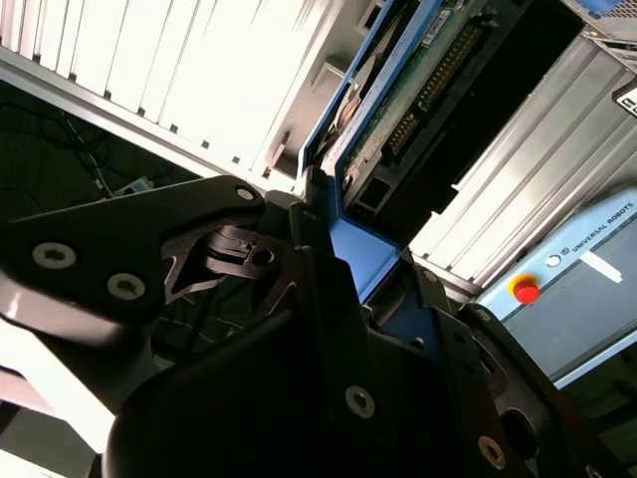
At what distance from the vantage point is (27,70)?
1.408ft

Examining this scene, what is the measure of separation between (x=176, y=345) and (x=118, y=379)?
1.877m

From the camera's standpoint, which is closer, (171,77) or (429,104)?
(429,104)

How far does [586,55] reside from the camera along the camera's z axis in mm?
401

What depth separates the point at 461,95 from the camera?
112 mm

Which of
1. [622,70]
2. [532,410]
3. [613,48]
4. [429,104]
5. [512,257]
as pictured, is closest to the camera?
[532,410]

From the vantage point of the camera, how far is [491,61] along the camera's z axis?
106mm

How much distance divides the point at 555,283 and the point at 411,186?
480 millimetres

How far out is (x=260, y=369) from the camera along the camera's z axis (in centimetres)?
7.0

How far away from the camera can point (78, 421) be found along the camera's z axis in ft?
0.222

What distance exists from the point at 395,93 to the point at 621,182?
473 mm

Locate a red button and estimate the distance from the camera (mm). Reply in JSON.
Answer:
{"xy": [525, 290], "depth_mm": 492}

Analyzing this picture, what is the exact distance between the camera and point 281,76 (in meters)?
0.423

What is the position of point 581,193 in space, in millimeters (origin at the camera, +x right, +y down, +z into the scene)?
(325, -53, 479)

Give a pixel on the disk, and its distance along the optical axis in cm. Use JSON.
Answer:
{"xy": [407, 95], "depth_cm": 12.7}

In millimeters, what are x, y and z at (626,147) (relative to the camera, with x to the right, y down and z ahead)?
(356, -103, 448)

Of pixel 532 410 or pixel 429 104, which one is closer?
pixel 532 410

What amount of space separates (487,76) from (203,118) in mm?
396

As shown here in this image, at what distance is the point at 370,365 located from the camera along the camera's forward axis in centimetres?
7.4
